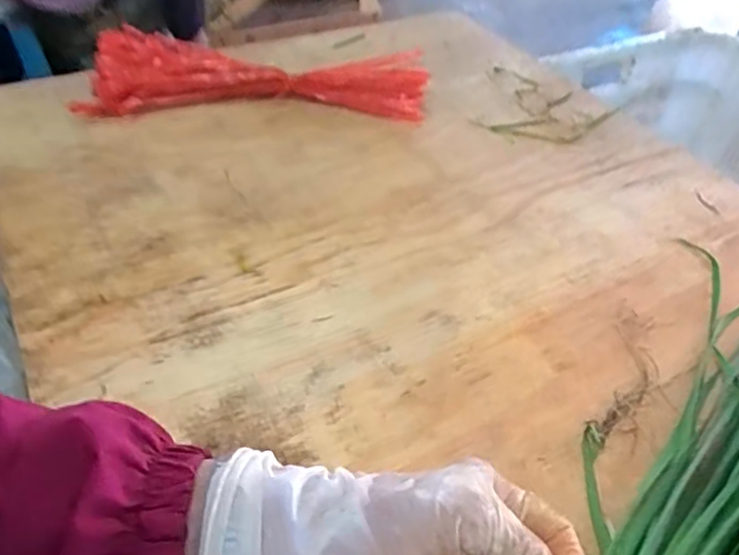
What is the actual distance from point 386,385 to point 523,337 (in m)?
0.11

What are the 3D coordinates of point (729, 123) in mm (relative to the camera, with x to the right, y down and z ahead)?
(591, -252, 1057)

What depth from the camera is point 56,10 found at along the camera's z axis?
1.19 meters

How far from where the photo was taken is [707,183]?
0.60 meters

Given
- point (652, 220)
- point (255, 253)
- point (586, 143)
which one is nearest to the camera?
point (255, 253)

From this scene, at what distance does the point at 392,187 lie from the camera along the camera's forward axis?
0.57 m

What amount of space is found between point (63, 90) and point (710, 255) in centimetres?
63.3

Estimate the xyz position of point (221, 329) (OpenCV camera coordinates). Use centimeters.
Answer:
(-10.1, 3.6, 43.6)

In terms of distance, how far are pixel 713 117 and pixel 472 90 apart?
57.7 centimetres

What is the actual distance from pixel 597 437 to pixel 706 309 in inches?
6.18

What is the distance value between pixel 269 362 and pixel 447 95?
0.41 metres

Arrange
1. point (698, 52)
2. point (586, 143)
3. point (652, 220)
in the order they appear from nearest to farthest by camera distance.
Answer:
point (652, 220) → point (586, 143) → point (698, 52)

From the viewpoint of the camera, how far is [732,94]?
3.415 ft

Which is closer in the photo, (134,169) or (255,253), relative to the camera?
(255,253)

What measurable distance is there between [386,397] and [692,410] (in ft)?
0.62

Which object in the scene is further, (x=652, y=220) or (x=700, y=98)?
(x=700, y=98)

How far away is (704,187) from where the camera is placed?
59.6 cm

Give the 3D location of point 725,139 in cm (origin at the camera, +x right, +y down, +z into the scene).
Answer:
(59.1, -22.9, 107.0)

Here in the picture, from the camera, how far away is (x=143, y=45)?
0.67m

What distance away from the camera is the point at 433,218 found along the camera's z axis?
1.781 ft

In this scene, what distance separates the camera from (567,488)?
1.185 ft

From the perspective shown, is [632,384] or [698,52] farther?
[698,52]

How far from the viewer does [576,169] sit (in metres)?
0.61
